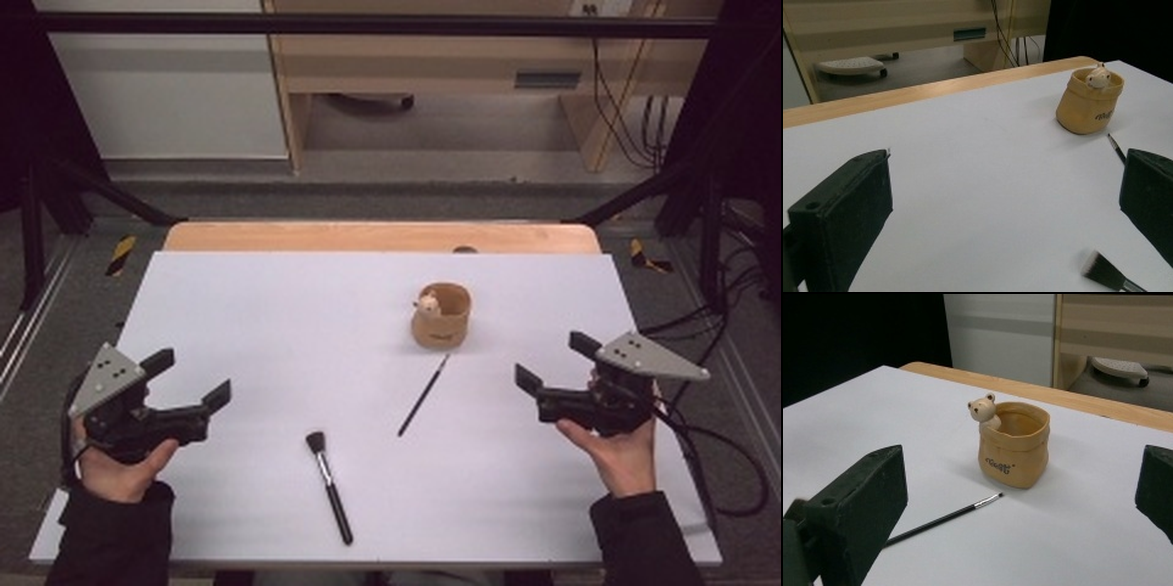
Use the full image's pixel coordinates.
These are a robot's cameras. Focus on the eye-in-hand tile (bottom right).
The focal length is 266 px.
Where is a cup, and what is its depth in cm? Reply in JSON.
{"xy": [1016, 447], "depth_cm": 26.9}
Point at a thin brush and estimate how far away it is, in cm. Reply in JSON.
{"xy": [941, 520], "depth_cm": 27.6}
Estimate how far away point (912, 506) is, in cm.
29.8
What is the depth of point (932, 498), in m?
0.305
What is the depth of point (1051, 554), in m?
0.240
